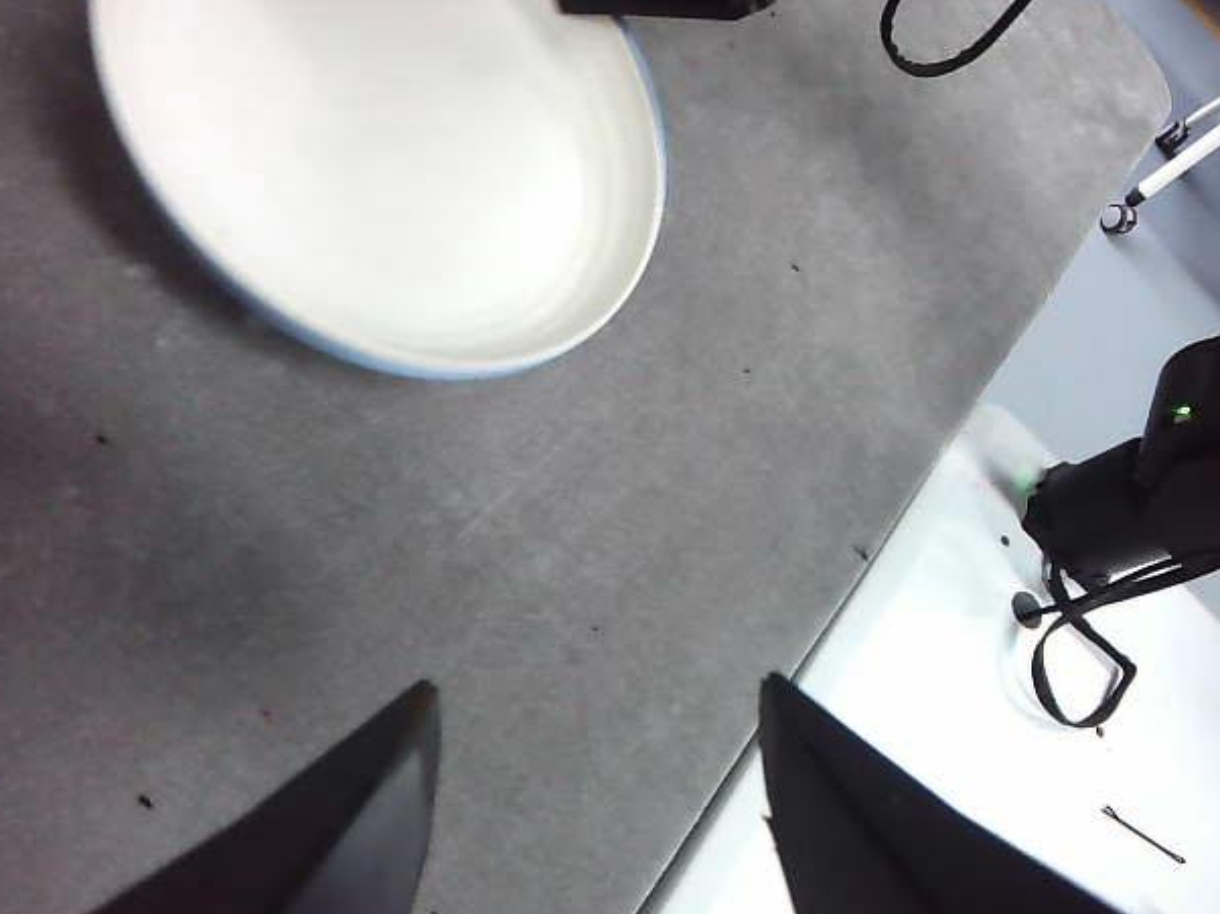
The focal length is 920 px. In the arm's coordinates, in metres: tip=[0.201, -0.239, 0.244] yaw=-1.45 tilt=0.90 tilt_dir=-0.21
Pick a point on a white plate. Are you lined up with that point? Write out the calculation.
White plate: pixel (422, 179)
Spot straight below the gripper: (357, 856)
Error right in the picture: about -0.007 m, ignoring height (the point only appears right of the landing spot because of the viewpoint)
Error up in the picture: about 0.274 m
Picture right, in the arm's axes = (cos(yaw), sin(yaw)) = (cos(-1.45), sin(-1.45)) = (0.121, -0.993)
Picture up, in the arm's axes = (-sin(yaw), cos(yaw)) = (0.993, 0.121)
Move = error right * picture right + error up * picture up = -0.007 * (0.121, -0.993) + 0.274 * (0.993, 0.121) = (0.271, 0.040) m
Goal = tip + move = (0.201, -0.239) + (0.271, 0.040) = (0.472, -0.199) m
Distance to move = sqrt(0.271^2 + 0.040^2) = 0.274 m
Lined up (within 0.02 m)? 0.274 >= 0.02, so no
